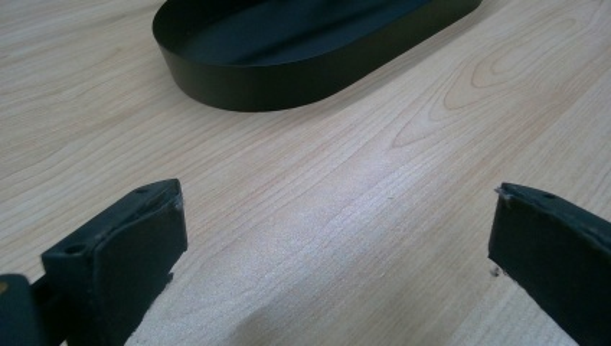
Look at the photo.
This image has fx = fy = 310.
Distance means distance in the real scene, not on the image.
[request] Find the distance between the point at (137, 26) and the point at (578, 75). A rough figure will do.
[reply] approximately 335 mm
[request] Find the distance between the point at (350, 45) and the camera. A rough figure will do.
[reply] approximately 179 mm
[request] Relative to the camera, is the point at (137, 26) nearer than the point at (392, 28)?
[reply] no
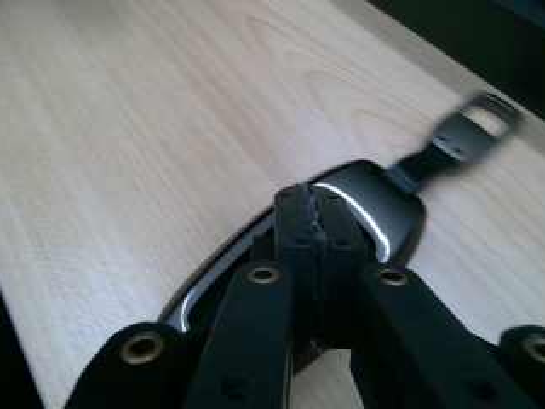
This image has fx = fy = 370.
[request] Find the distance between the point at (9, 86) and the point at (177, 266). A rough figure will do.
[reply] approximately 118 mm
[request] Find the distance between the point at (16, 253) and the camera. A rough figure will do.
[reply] approximately 121 mm
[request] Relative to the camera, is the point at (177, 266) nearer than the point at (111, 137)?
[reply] yes
